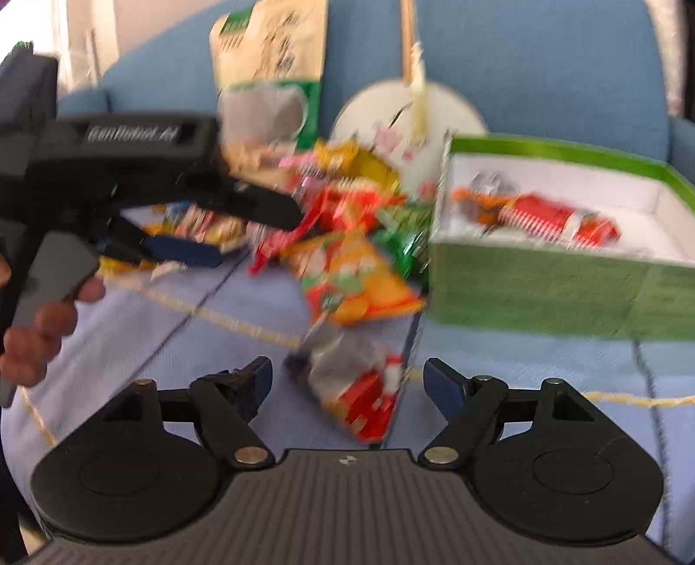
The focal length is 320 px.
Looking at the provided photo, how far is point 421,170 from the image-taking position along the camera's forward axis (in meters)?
0.319

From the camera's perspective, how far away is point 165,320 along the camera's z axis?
0.853 ft

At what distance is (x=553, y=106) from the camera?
241 millimetres

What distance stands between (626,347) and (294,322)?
0.253 m

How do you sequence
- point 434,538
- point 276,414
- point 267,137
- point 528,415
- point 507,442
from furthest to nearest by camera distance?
point 267,137 > point 276,414 > point 528,415 > point 507,442 > point 434,538

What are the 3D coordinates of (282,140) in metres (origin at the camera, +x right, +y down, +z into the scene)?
(-0.076, -0.167, 0.327)

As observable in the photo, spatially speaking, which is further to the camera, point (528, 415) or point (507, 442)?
point (528, 415)

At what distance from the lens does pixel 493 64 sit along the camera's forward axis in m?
0.246

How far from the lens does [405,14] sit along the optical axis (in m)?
0.244

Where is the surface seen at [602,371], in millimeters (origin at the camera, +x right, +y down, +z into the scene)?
(167, 54, 164)

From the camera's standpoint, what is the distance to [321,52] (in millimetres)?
291

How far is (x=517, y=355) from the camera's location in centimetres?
18.5

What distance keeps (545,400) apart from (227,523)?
0.271 ft

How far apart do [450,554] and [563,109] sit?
0.361 metres

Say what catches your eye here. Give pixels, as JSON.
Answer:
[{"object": "silver-and-red snack packet", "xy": [360, 392]}]

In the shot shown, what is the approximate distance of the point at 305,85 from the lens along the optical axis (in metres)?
0.309

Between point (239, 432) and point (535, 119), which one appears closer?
point (239, 432)

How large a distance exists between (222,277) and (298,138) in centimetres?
17.4
